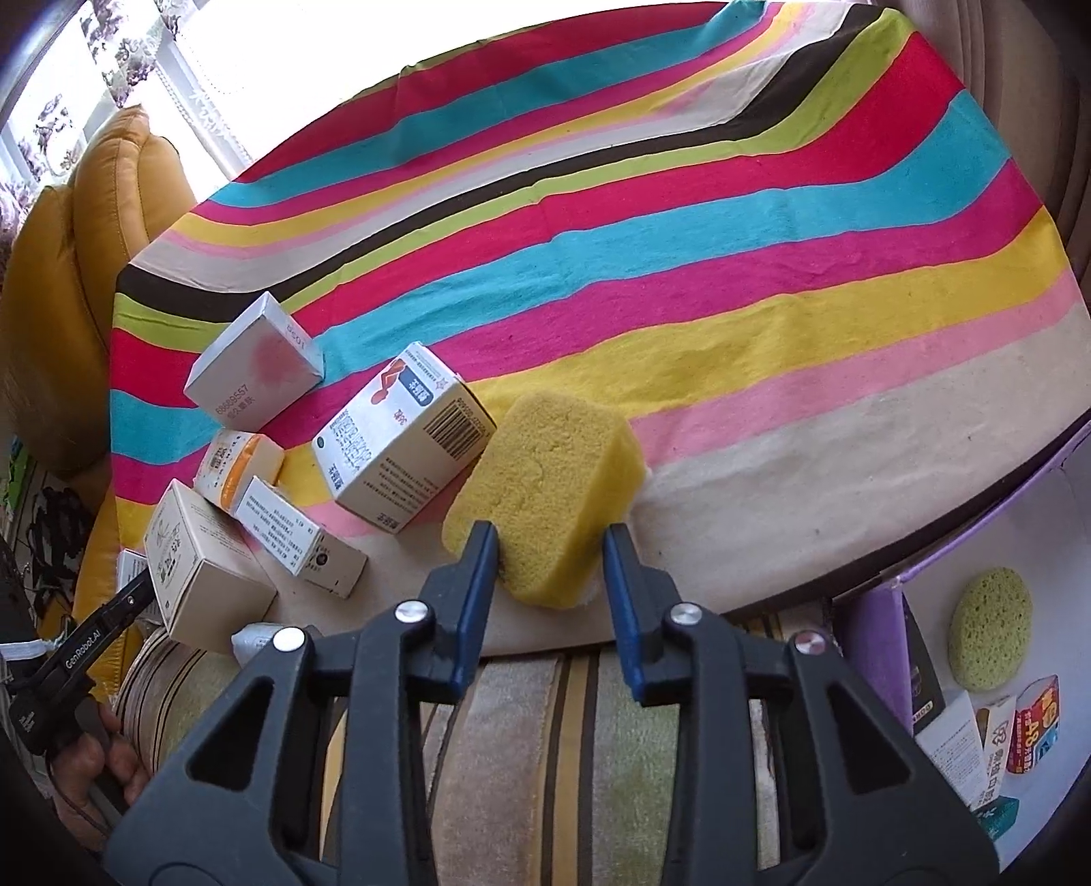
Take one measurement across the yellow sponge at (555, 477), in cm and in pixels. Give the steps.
Real size ~ 6.1 cm
Edges: (502, 586), (592, 402)
Apparent size = sqrt((592 - 502)**2 + (586 - 402)**2) = 205 px
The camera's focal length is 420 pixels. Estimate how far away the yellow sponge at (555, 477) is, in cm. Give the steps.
Distance from the camera = focal length * real size / apparent size = 420 * 6.1 / 205 = 12.5 cm
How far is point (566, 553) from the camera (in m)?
0.108
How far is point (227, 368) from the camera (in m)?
0.206
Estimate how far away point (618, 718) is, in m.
0.100
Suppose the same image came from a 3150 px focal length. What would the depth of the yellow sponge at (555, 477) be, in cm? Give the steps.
Distance from the camera = focal length * real size / apparent size = 3150 * 6.1 / 205 = 93.7 cm
